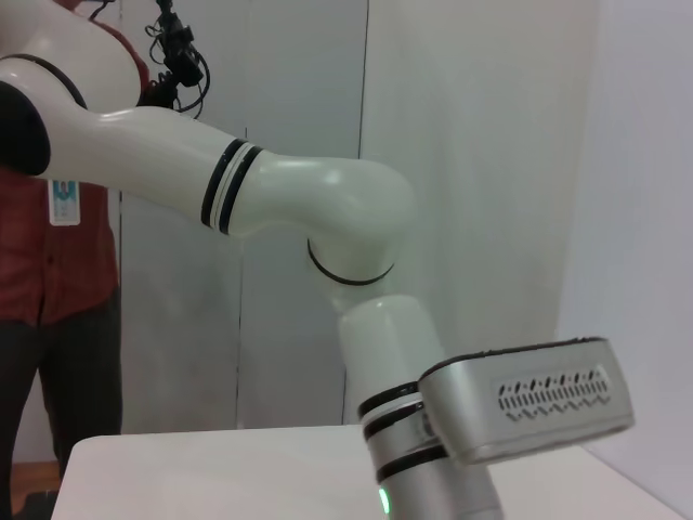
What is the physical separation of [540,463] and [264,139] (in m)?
1.403

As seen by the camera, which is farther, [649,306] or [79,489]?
[649,306]

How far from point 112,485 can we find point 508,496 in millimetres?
381

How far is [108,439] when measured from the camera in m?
0.708

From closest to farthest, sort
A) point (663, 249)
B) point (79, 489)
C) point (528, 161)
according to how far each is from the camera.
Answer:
point (79, 489)
point (663, 249)
point (528, 161)

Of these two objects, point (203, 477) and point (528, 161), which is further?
point (528, 161)

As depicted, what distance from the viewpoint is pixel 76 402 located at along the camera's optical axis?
51.54 inches

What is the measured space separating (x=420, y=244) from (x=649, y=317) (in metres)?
0.879

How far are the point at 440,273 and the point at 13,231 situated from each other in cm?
84.2

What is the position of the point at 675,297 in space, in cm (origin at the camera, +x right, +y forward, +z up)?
(32.6, 67.2, -3.6)

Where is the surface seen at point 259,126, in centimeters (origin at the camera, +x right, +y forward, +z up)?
(-27.5, 191.7, 39.6)

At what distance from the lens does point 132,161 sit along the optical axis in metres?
0.461

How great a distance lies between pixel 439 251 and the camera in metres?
1.466

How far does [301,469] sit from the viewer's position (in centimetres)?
67.7

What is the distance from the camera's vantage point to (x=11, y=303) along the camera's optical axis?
44.85 inches

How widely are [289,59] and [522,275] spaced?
42.47 inches

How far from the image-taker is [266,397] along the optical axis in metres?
2.034

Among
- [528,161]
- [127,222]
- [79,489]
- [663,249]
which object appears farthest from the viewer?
[127,222]

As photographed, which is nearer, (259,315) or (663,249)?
(663,249)

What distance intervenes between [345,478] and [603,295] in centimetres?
36.8

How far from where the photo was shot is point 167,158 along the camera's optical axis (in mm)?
458

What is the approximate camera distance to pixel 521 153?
1165 mm

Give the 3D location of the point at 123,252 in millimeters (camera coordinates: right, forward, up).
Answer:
(-648, 1860, 25)
